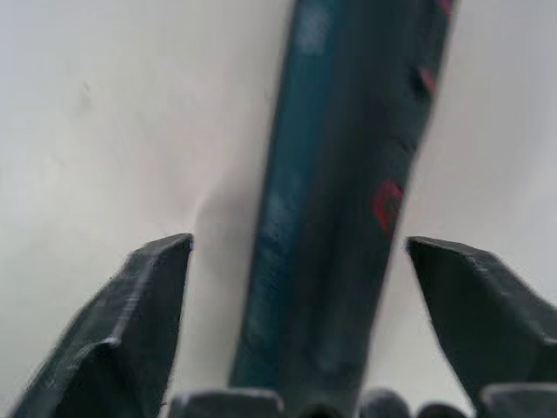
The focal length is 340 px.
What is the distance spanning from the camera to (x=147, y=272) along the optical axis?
2.74 inches

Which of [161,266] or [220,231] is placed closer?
[161,266]

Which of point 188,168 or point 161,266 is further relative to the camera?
point 188,168

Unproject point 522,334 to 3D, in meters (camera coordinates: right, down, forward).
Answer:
(0.044, 0.024, 0.061)

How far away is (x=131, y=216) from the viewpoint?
0.354 feet

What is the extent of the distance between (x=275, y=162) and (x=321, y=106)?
0.018 meters

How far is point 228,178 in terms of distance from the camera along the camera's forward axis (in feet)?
0.351

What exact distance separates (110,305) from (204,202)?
5.0 cm

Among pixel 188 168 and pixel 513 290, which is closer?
pixel 513 290

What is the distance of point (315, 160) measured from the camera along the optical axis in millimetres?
83

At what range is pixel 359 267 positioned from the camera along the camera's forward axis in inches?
3.75

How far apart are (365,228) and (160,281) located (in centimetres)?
5.4

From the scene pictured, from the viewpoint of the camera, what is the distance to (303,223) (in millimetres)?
85

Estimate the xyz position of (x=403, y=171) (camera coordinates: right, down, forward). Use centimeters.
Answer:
(3.4, -0.9, 9.5)

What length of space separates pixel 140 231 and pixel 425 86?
0.094 meters

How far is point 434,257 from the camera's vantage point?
3.44 inches

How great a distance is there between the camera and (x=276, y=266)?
0.289ft

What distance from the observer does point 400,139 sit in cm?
9.1

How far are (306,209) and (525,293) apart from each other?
48 millimetres

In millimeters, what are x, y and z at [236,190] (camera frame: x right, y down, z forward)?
(-13, -5, 108)
